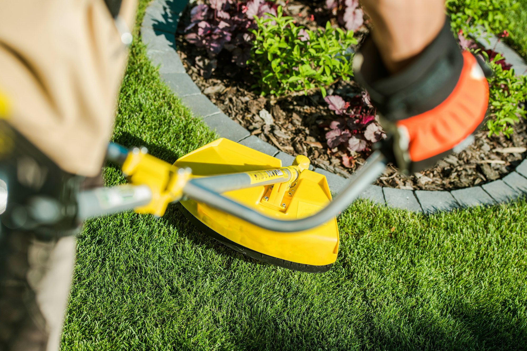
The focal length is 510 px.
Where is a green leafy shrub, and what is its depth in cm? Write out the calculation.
Location: (298, 56)
Edge pixels: (251, 53), (351, 58)
Size in pixels = √((351 − 251)² + (58 − 53)²) = 100 px
True size ≈ 21.8 cm
Depth = focal length × true size / size in pixels = 510 × 21.8 / 100 = 111.2 cm
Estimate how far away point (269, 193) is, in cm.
84.7
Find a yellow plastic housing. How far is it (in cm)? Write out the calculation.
Location: (253, 198)
Edge pixels: (185, 155), (336, 252)
Size in pixels = √((336 − 185)² + (252 − 155)²) = 179 px
True size ≈ 28.6 cm
Depth = focal length × true size / size in pixels = 510 × 28.6 / 179 = 81.5 cm
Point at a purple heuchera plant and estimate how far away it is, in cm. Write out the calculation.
Location: (353, 123)
Edge pixels: (337, 95), (366, 148)
Size in pixels = √((366 − 337)² + (148 − 95)²) = 60 px
True size ≈ 13.1 cm
Depth = focal length × true size / size in pixels = 510 × 13.1 / 60 = 111.3 cm
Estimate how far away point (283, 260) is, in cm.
81.7
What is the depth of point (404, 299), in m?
0.904
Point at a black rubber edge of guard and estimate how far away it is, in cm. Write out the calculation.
Location: (249, 251)
Edge pixels: (176, 206), (324, 272)
Size in pixels = √((324 − 176)² + (272 − 206)²) = 162 px
True size ≈ 26.3 cm
Depth = focal length × true size / size in pixels = 510 × 26.3 / 162 = 82.8 cm
